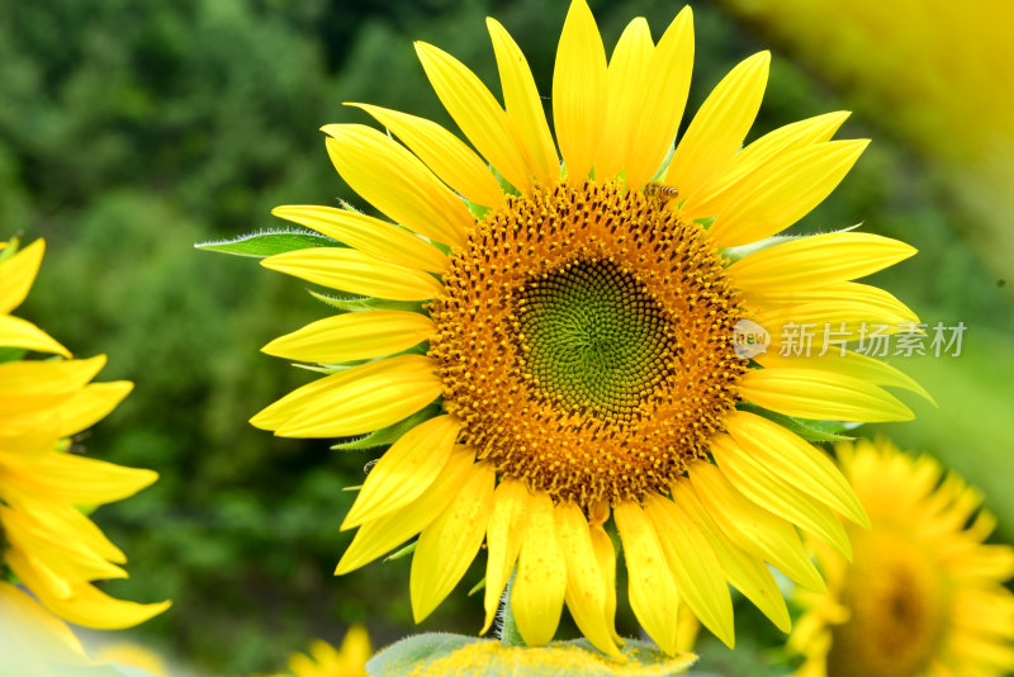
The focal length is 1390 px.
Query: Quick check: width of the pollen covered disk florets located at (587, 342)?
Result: 10.6 cm
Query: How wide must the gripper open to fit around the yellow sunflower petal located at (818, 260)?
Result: 1.7 cm
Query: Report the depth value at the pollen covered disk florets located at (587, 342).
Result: 48.8 cm
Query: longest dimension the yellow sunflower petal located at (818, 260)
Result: 6.2 cm
